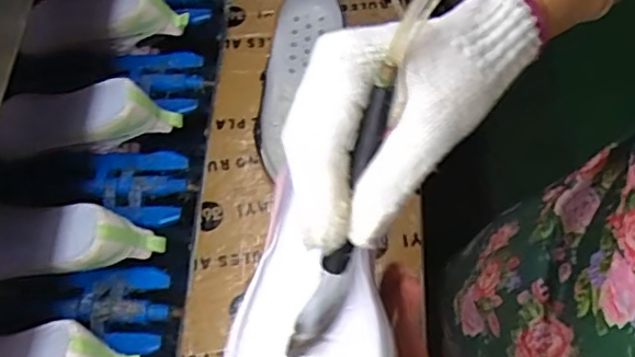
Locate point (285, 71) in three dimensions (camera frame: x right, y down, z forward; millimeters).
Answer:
(-37, -122, 711)

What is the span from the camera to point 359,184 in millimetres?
303

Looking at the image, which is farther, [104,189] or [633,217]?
[104,189]

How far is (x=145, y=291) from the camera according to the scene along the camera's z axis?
69.8 cm

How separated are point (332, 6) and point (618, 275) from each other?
458 mm

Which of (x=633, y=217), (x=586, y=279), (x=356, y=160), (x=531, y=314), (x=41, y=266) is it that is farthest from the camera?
(x=41, y=266)

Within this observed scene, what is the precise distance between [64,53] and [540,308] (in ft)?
2.037

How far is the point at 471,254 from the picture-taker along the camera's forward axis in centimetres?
65.5

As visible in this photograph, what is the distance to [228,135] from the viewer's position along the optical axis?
0.713m

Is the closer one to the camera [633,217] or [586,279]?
[633,217]

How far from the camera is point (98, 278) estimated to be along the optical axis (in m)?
0.689

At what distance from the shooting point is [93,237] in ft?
2.036

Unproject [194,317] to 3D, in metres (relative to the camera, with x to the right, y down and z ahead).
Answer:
(-0.120, 0.133, 0.631)

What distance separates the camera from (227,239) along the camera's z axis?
2.202 feet

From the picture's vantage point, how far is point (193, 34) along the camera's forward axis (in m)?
0.820

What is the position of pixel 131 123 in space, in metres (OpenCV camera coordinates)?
(-0.211, -0.063, 0.711)

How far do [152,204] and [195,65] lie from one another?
0.190 metres

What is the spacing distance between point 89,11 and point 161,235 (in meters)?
0.294

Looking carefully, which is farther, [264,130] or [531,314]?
[264,130]

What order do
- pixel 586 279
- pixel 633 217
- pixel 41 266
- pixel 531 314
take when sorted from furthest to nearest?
pixel 41 266 → pixel 531 314 → pixel 586 279 → pixel 633 217

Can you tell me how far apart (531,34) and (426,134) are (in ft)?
0.257

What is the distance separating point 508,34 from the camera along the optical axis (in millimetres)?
306

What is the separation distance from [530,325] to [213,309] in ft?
1.006
